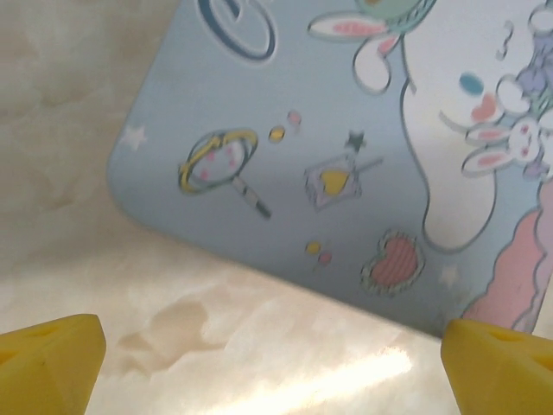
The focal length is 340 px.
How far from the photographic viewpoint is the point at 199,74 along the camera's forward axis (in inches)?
3.31

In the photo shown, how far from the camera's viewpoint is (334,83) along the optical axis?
0.292 feet

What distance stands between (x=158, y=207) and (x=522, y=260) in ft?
0.335

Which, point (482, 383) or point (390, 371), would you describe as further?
point (390, 371)

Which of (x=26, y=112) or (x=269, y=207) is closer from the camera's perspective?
(x=269, y=207)

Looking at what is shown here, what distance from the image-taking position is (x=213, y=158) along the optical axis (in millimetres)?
84

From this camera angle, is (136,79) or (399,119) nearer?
(399,119)

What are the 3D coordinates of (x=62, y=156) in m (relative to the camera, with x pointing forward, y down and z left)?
(0.148, -0.024, 0.092)

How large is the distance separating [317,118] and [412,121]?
27 millimetres

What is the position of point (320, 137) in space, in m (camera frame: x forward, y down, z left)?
(0.088, -0.019, -0.013)

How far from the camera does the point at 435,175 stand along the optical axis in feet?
0.305

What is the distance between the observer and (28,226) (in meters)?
0.146

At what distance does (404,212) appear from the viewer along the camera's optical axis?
9.1cm

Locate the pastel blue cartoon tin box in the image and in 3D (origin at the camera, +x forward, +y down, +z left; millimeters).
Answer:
(346, 173), at (89, -10, -20)

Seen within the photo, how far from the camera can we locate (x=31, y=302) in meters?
0.145

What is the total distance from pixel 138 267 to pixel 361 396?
12.5cm

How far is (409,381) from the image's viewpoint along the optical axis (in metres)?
0.172

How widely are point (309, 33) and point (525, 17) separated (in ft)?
0.216
